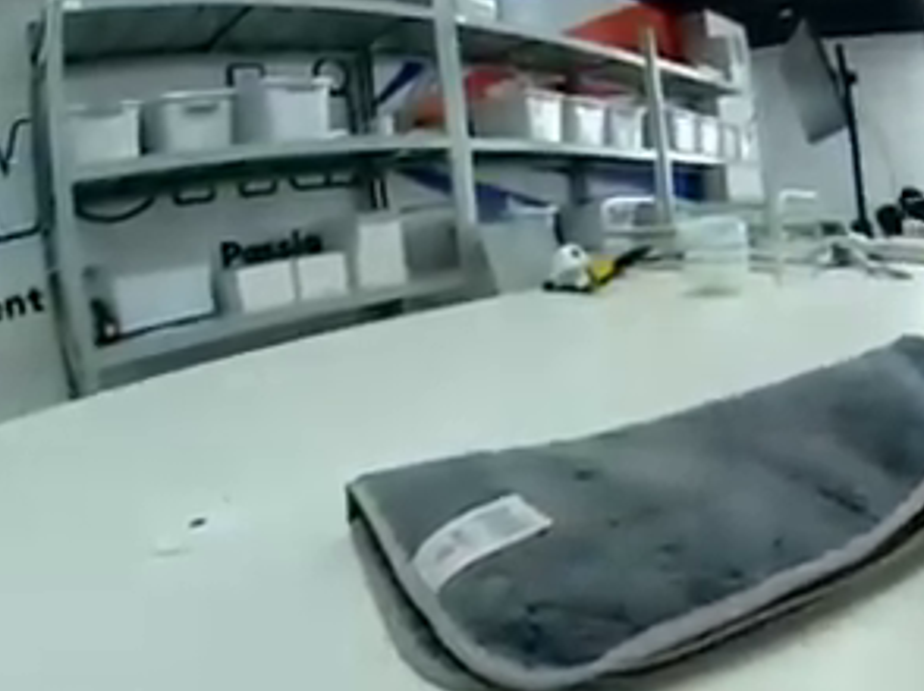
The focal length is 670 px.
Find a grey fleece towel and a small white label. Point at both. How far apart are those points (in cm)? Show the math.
Grey fleece towel: pixel (586, 560), depth ≈ 22.3 cm
Small white label: pixel (507, 519), depth ≈ 25.1 cm
Offset across the image ≈ 2.8 cm
Depth offset = 25.1 − 22.3 = 2.8 cm
Total distance = √(offset across the image² + depth offset²) = √(2.8² + 2.8²) = 4.0 cm
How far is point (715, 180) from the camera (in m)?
4.51
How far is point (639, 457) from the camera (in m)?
0.28
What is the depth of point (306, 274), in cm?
236.1
